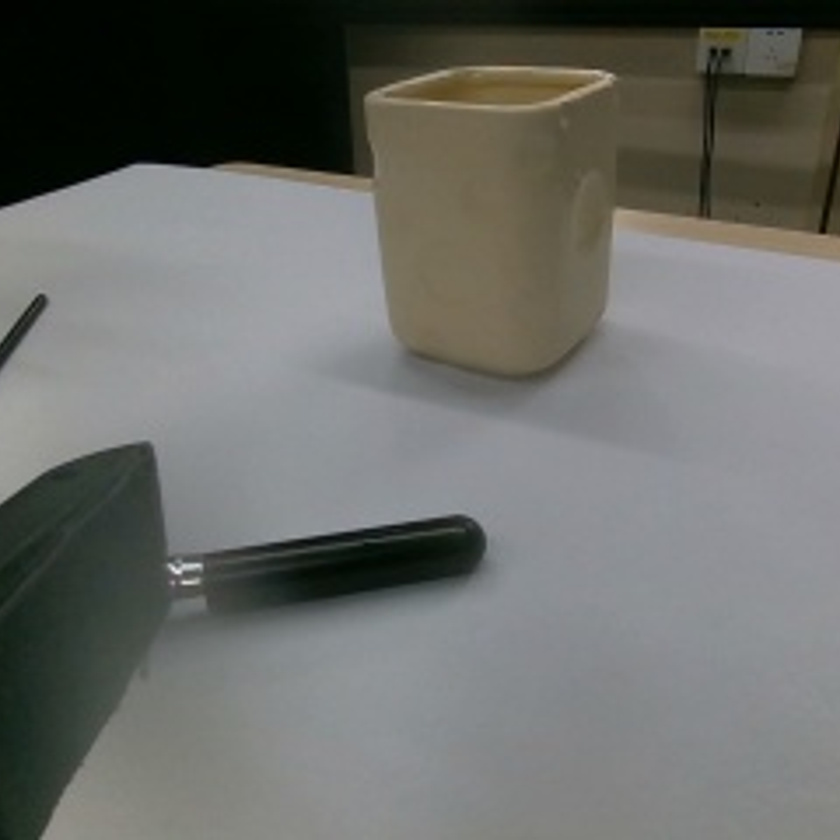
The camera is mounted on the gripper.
(1) For my lab report, what is the width of the cup located at <498, 211>?
Solution: 3.8in.
(2) Depth reading at the cup located at <498, 211>?
Solution: 10.7in.
(3) Along whichever side is longest, how long is the cup located at <498, 211>?
Solution: 5.3in.
